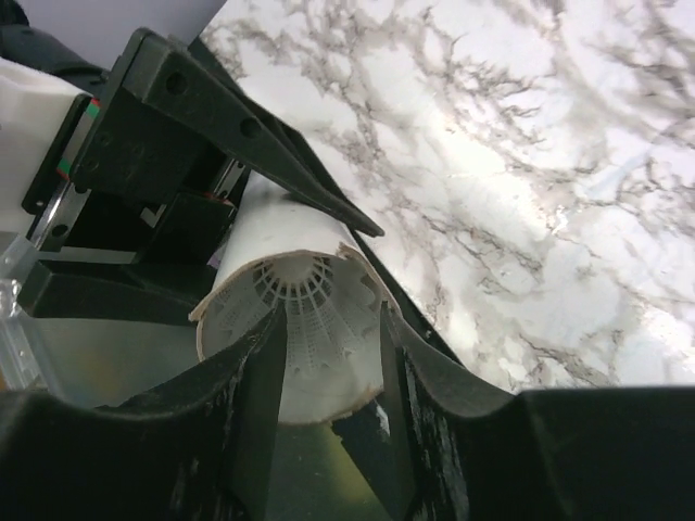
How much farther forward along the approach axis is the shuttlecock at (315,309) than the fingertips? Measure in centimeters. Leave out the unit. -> 2.0
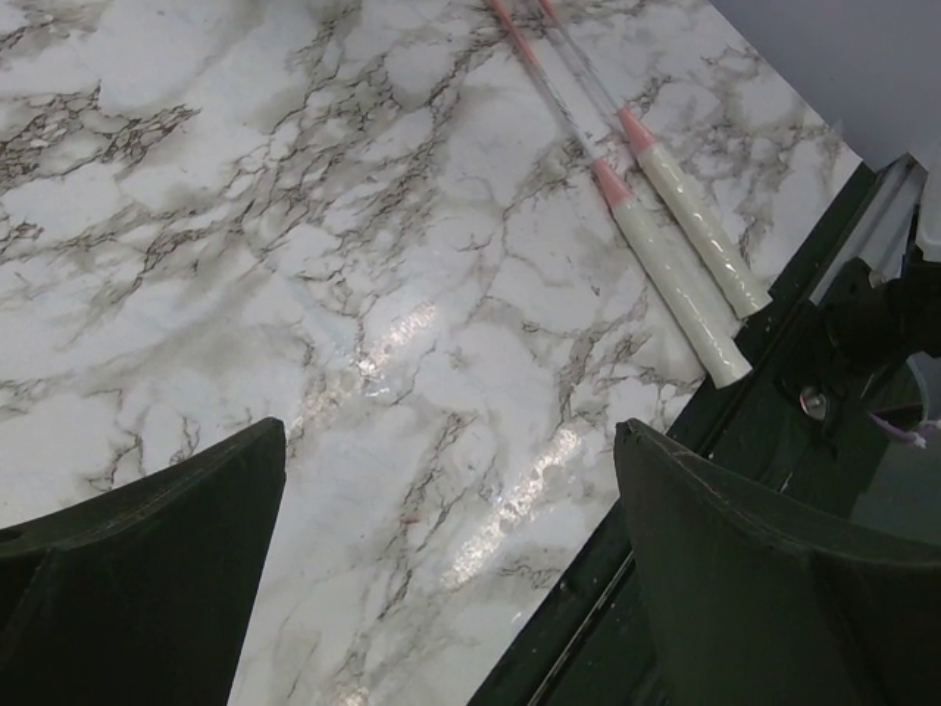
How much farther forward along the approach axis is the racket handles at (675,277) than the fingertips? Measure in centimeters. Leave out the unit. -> 25.7
